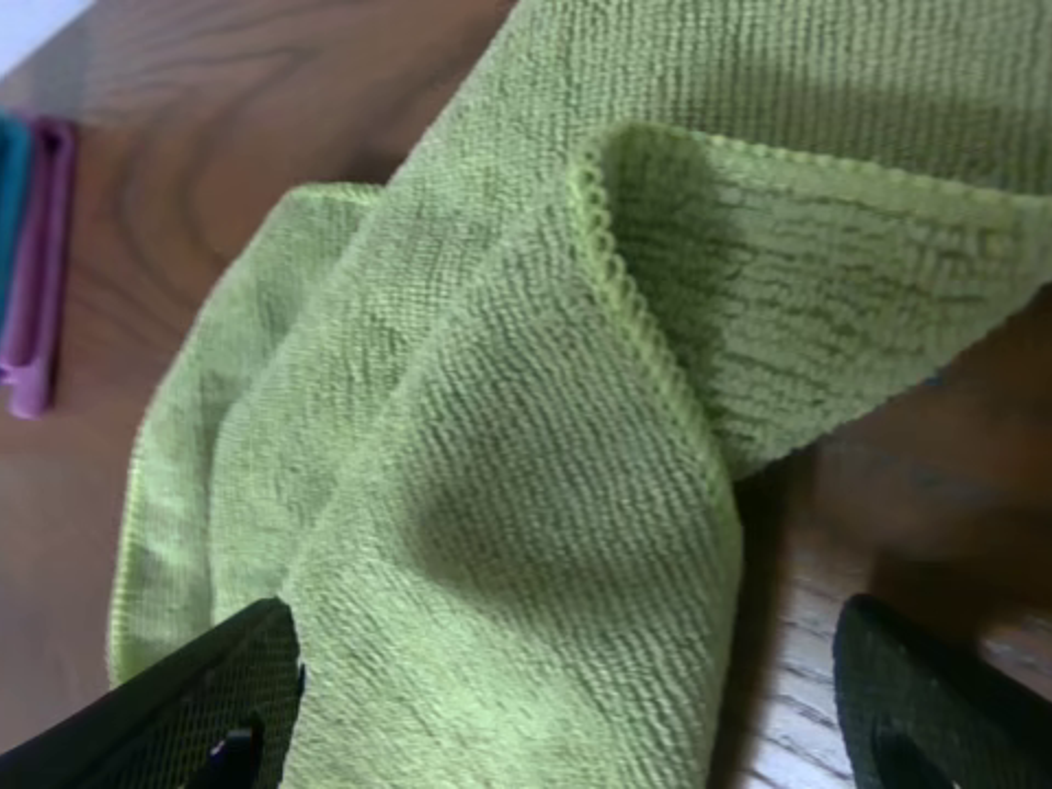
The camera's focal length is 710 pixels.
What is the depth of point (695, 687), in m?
0.10
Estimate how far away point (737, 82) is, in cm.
9.8
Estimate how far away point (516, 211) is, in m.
0.11
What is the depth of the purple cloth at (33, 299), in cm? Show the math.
Actual span ≈ 16.0 cm
Edges: (19, 415), (56, 119)
Span in pixels = sqrt((56 - 19)^2 + (415 - 119)^2) = 298 px
Distance = focal length * actual span / span in pixels = 710 * 16.0 / 298 = 38.1 cm
